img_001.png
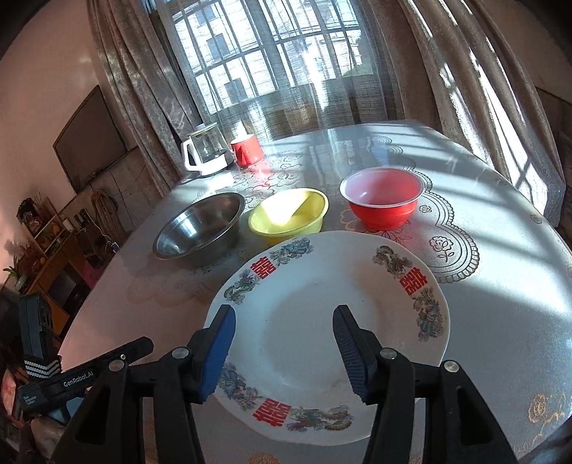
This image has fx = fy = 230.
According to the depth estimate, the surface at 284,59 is ninety-one centimetres from the camera.
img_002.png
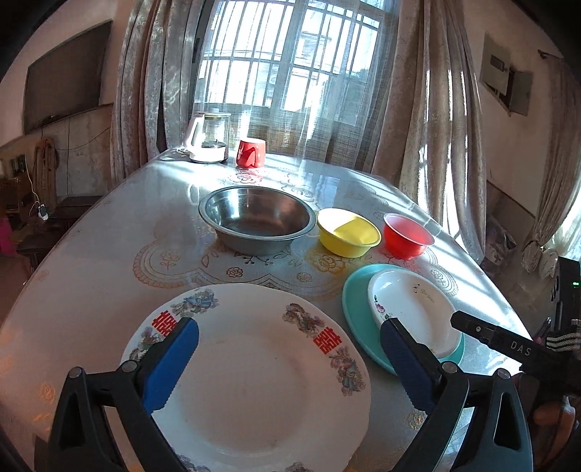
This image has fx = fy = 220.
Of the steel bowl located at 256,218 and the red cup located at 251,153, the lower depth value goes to the steel bowl.
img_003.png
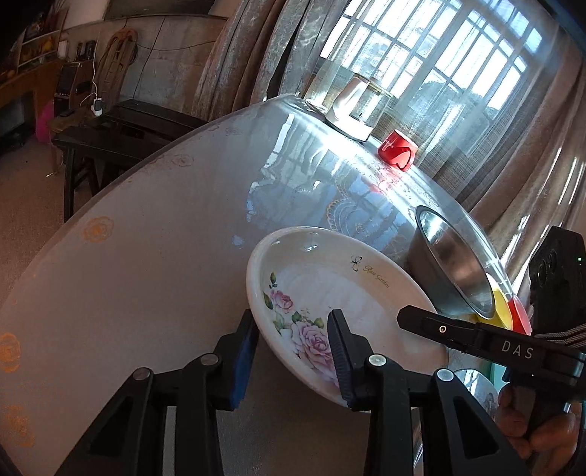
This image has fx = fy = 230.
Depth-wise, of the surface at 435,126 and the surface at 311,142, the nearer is the surface at 311,142.
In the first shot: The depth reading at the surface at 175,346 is twenty-three centimetres.
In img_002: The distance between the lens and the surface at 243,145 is sixty-one centimetres.
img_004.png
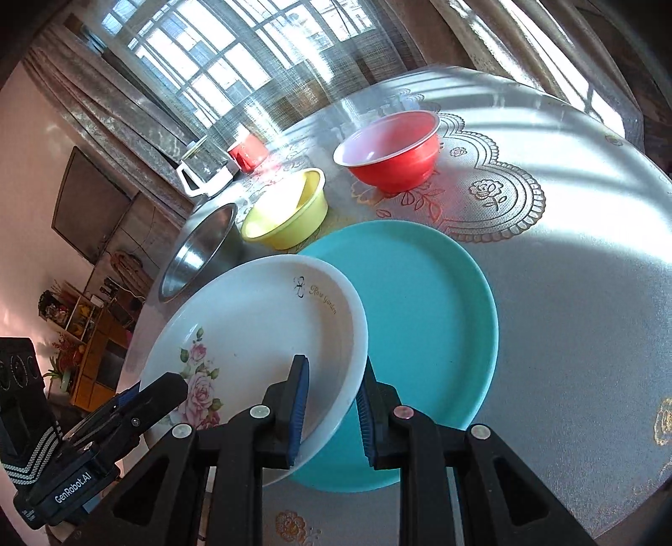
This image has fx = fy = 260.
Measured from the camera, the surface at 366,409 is eight centimetres away.
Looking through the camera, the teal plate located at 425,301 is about sixteen centimetres away.
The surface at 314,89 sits eighty centimetres from the camera.
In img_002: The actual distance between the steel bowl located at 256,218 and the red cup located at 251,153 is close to thirty-three centimetres.
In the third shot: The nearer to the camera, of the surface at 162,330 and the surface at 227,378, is the surface at 227,378.
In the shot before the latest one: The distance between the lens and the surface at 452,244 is twenty-nine centimetres.
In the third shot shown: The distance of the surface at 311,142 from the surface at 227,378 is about forty-one centimetres.
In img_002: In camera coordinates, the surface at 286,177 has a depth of sixty-four centimetres.
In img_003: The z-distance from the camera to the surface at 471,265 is twenty-eight centimetres.
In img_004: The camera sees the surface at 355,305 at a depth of twelve centimetres.
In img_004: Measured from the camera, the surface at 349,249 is twenty-two centimetres away.
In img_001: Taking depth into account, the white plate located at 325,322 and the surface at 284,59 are one hundred twenty-one centimetres apart.
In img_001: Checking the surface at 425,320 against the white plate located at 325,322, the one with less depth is the surface at 425,320.
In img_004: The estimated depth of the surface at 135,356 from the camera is forty-one centimetres.
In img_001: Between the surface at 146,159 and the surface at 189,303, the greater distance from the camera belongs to the surface at 146,159.
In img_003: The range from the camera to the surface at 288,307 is fourteen centimetres.
